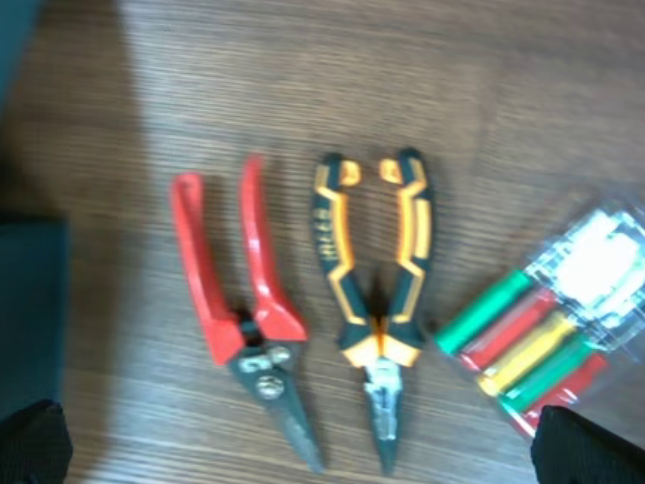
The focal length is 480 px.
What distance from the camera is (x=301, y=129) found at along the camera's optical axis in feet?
0.786

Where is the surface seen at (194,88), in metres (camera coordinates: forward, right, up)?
(0.240, -0.064, 0.077)

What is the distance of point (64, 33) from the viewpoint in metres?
0.239

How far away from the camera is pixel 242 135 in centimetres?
24.1

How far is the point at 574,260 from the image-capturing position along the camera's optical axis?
0.761ft

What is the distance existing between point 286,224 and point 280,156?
0.034 m

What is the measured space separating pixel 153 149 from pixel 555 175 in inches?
7.86

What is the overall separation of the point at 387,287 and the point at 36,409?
0.601 feet

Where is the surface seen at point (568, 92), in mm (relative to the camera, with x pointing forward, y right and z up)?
(231, 115, 70)

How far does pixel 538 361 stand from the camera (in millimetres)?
237

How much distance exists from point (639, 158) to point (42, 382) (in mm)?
318

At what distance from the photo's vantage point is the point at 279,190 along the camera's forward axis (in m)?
0.244

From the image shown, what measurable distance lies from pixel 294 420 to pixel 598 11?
244mm

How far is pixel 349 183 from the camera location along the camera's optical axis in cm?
22.7

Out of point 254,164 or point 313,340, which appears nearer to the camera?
point 254,164

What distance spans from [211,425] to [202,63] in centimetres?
19.2

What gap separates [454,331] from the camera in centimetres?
23.5

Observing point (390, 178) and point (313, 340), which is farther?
point (313, 340)

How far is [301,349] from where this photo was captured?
0.834ft

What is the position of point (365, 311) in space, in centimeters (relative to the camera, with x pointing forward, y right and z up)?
(23.1, 2.0, -3.3)
